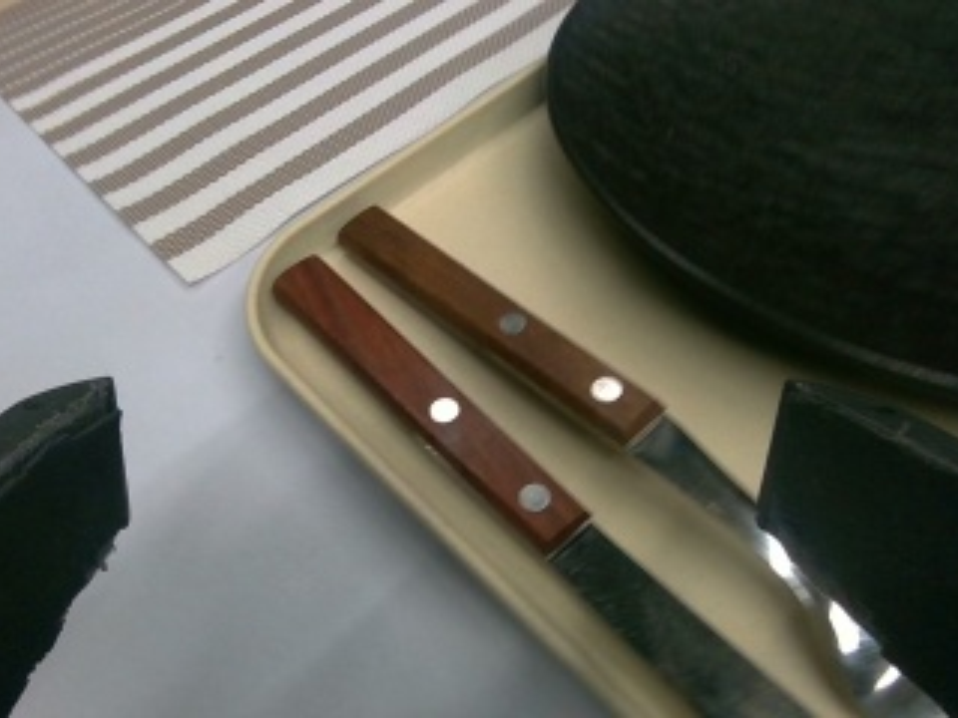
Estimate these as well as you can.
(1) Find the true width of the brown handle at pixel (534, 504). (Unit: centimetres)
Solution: The brown handle at pixel (534, 504): about 1.4 cm.
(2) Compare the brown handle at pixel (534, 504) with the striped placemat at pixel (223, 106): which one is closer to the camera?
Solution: The brown handle.
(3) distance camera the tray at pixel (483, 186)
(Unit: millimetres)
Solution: The tray at pixel (483, 186) sits about 200 mm away.
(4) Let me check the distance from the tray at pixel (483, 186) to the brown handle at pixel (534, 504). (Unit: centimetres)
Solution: Just about 10.7 cm.
